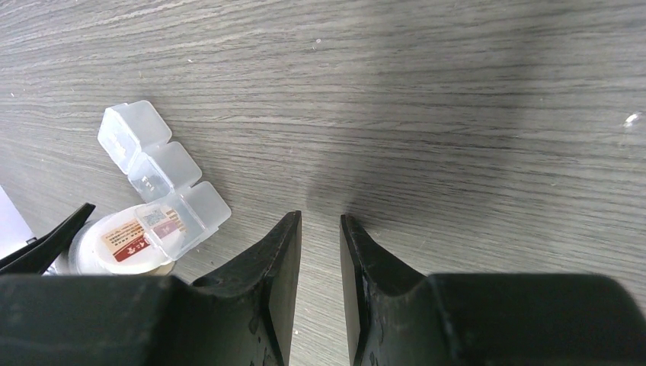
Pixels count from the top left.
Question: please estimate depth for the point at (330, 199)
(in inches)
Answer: 5.9

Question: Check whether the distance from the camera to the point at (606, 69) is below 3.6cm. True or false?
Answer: false

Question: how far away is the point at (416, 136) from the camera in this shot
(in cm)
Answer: 11.4

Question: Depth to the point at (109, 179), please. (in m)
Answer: 0.277

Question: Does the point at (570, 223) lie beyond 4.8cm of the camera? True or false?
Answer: true

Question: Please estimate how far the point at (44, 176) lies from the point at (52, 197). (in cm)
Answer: 3.5

